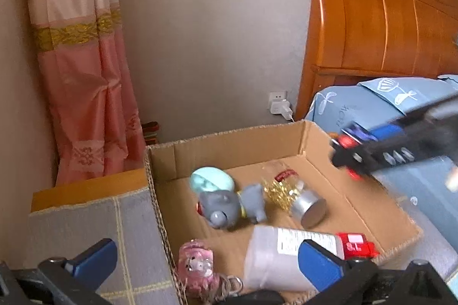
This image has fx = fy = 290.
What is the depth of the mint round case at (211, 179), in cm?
36.4
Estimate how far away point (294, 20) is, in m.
0.97
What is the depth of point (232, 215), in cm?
28.9
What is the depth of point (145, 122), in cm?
107.0
